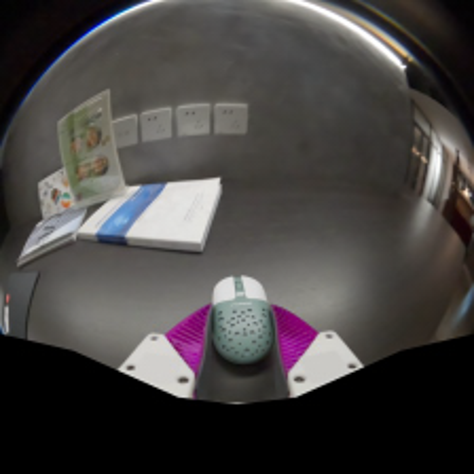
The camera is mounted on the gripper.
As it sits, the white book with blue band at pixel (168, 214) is 3.6 cm tall.
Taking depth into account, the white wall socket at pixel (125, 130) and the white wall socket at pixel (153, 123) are 8.6 cm apart.
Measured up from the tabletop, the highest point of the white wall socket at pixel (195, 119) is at 22.9 cm.
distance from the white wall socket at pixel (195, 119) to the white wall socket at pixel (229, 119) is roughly 9.1 cm
